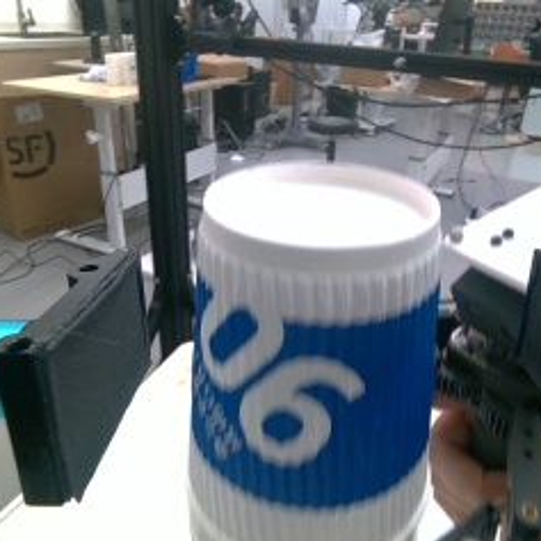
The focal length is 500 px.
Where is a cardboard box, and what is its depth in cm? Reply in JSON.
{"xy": [28, 154], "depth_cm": 228.4}
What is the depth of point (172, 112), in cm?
125.5
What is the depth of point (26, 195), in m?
2.35
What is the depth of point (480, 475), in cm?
23.2
